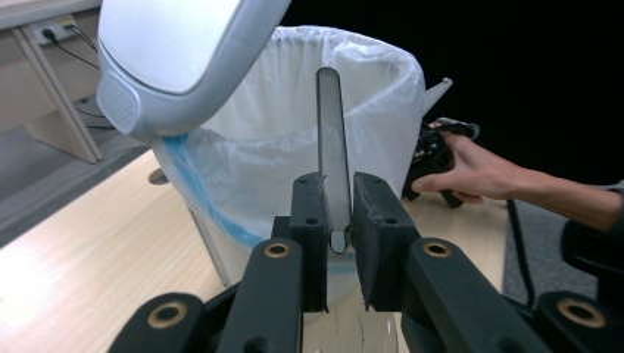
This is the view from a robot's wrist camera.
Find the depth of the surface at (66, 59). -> 1404 mm.
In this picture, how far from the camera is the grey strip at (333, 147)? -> 125 mm.
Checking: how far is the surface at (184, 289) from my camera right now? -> 374 mm.
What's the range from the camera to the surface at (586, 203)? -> 352 mm.
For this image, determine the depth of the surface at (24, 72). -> 1292 mm.
